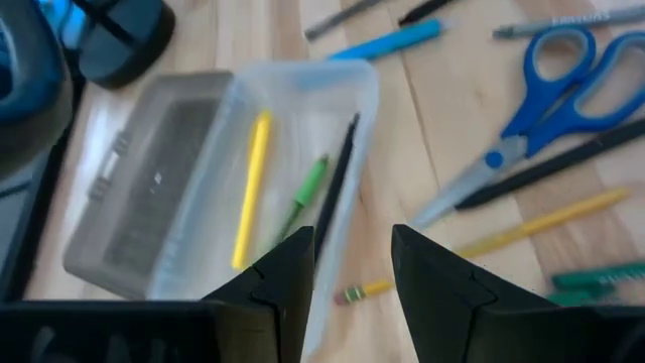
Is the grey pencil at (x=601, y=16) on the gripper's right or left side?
right
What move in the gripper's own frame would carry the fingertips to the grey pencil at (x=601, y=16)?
right by 176 mm, up by 87 mm, forward by 148 mm
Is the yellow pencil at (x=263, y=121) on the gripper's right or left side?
left
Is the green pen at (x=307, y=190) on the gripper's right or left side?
left
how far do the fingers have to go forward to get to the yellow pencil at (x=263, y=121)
195 mm
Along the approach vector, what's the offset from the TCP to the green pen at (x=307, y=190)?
136 mm
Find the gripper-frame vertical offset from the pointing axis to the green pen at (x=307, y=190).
down by 34 mm
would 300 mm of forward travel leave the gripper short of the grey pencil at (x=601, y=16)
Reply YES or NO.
NO
